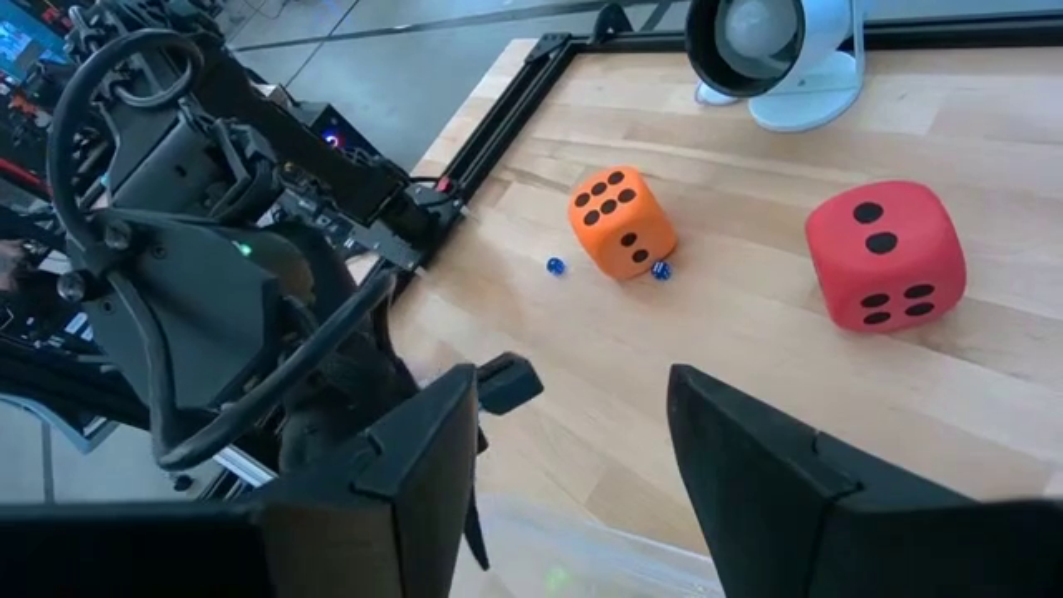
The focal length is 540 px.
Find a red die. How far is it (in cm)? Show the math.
Pixel: (884, 241)
Endpoints: (866, 187), (908, 325)
Size in the image = sqrt((908 - 866)**2 + (325 - 187)**2) = 144 px
Physical size ~ 10.2 cm
Depth = focal length * physical size / size in the image = 540 * 10.2 / 144 = 38.2 cm
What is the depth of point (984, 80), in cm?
45.5
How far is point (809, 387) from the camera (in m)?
0.408
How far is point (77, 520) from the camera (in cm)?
3.5
